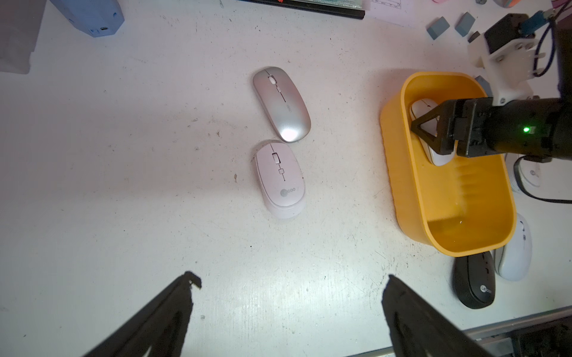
Measured from the camera, the point at (310,20) sits behind the point at (144,334) by 27.6 cm.
